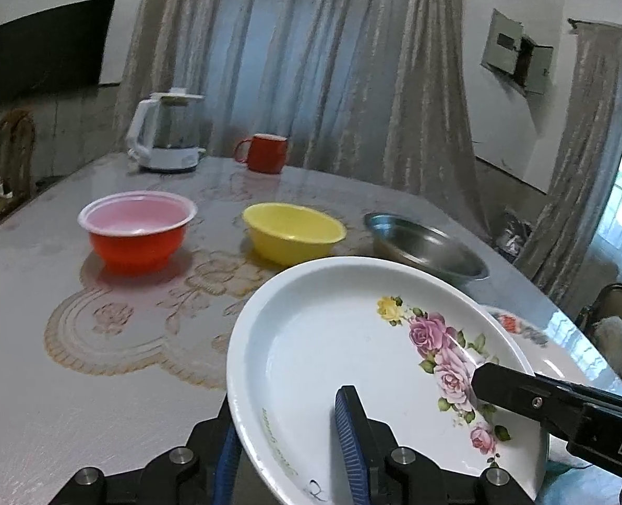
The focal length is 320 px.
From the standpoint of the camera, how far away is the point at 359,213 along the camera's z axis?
0.62 metres

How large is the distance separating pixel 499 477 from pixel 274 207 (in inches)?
14.64

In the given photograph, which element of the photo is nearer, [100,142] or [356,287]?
[356,287]

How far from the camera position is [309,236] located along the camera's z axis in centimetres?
40.4

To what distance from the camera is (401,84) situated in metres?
1.66

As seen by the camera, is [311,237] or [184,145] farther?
[184,145]

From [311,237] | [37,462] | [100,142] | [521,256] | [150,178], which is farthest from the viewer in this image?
[521,256]

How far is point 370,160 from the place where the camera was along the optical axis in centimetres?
187.7

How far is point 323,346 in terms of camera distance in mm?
131

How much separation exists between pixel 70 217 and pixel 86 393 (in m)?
0.32

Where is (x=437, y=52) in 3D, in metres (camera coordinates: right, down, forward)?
(0.763, -1.251, 1.572)

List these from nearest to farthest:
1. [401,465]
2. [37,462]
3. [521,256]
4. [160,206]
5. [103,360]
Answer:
[401,465] < [37,462] < [103,360] < [160,206] < [521,256]

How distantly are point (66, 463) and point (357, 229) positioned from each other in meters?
0.49

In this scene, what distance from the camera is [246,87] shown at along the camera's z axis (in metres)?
1.63

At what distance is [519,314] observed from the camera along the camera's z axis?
410 millimetres

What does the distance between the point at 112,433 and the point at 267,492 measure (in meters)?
0.09

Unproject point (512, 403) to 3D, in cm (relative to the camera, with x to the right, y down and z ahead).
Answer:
(8.0, 5.4, 9.7)

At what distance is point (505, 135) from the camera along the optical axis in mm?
2216

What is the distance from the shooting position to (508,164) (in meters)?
2.34

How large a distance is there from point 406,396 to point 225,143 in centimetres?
184.9

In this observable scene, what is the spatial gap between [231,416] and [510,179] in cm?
299.6

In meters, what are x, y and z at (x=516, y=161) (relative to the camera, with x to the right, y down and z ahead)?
(1.795, -0.882, 2.342)
